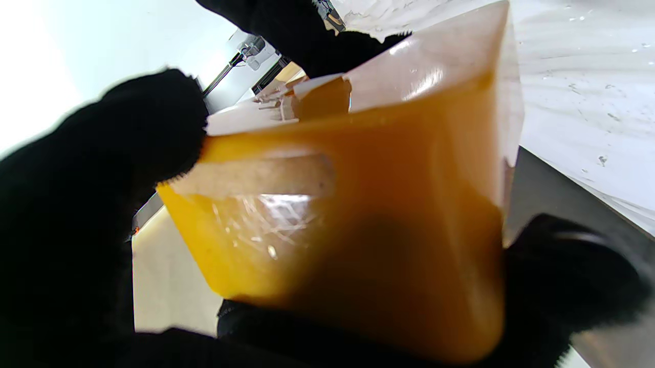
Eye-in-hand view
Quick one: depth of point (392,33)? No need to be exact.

62 centimetres

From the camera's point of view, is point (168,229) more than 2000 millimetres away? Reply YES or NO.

NO

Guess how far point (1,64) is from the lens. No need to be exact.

100 centimetres

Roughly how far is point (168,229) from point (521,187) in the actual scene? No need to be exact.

107 centimetres

